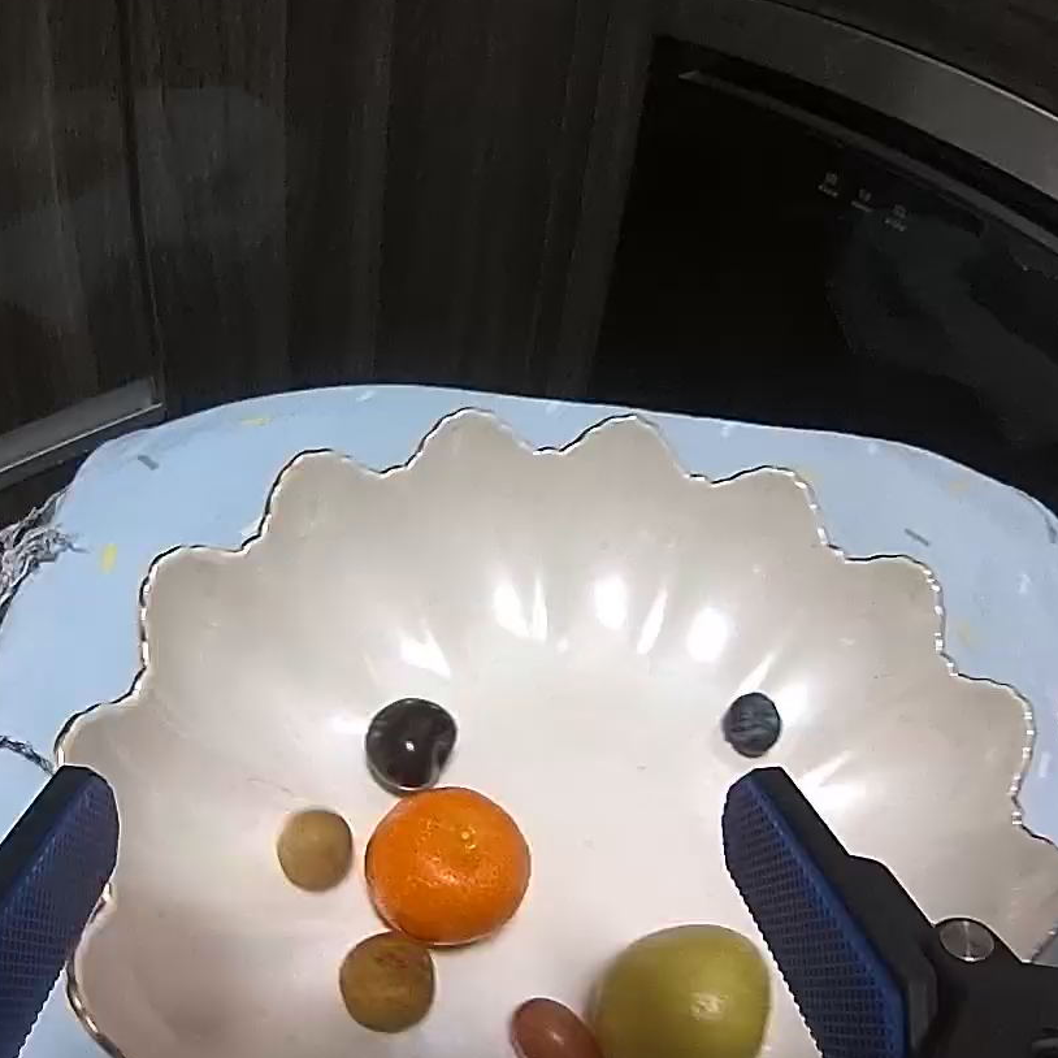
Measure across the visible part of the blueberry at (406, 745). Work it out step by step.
Real span ≈ 2.7 cm
Edge pixels: (365, 745), (454, 745)
Apparent span = 454 − 365 = 89 px
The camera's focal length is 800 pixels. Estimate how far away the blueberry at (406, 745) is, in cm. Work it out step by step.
Distance = focal length × real span / apparent span = 800 × 2.7 / 89 = 24.3 cm
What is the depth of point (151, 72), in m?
0.357
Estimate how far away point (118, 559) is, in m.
0.308
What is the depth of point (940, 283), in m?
0.422
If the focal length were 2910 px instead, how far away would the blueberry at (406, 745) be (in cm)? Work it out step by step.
Distance = focal length × real span / apparent span = 2910 × 2.7 / 89 = 88.3 cm
